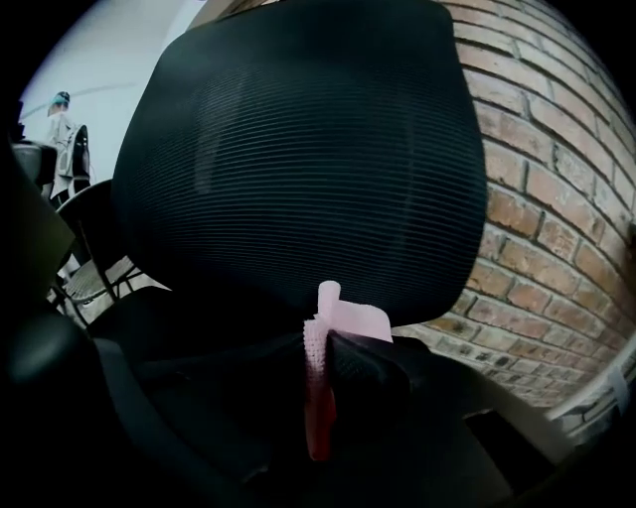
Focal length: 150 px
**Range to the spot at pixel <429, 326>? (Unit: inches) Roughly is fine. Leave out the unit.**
11

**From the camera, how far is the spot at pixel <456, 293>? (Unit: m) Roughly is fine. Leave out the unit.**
0.12

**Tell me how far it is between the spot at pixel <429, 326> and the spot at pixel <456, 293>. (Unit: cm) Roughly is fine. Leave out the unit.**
23

